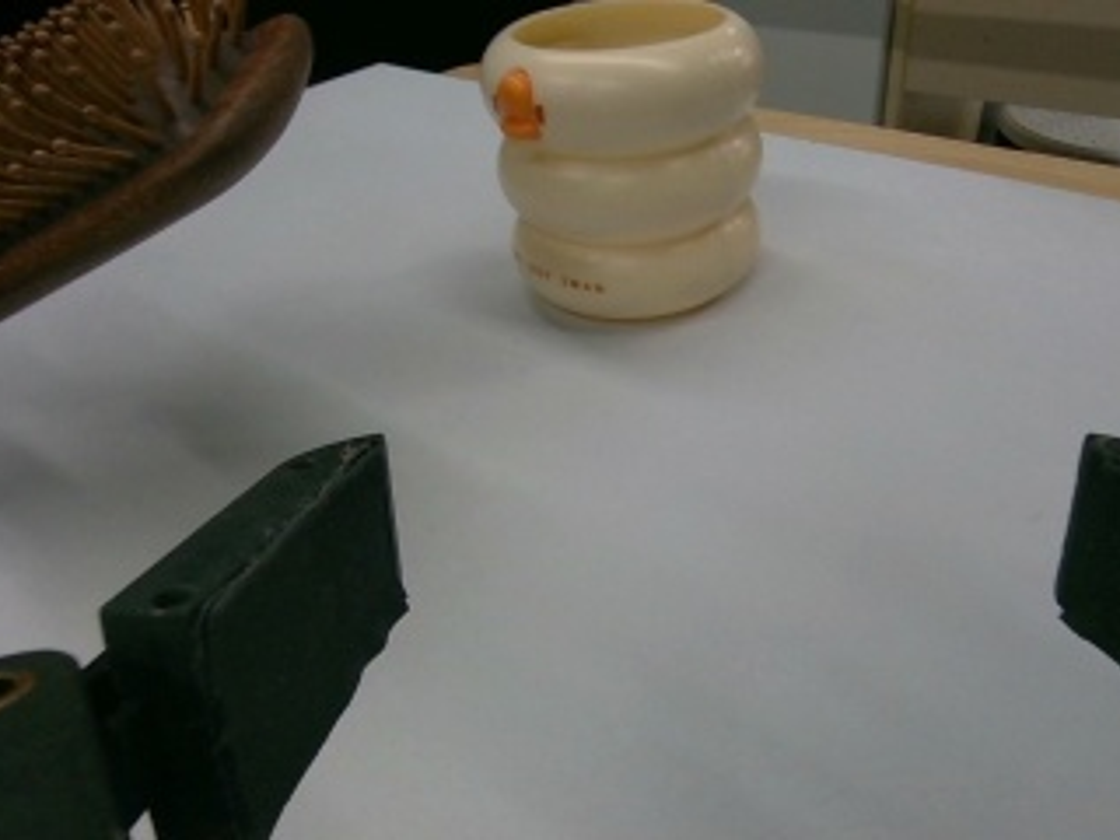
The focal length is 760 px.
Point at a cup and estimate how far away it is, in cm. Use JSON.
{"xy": [621, 78], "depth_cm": 23.8}
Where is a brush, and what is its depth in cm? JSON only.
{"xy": [106, 117], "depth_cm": 17.1}
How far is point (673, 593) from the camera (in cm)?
19.7
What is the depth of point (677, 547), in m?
0.208
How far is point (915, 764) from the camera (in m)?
0.158
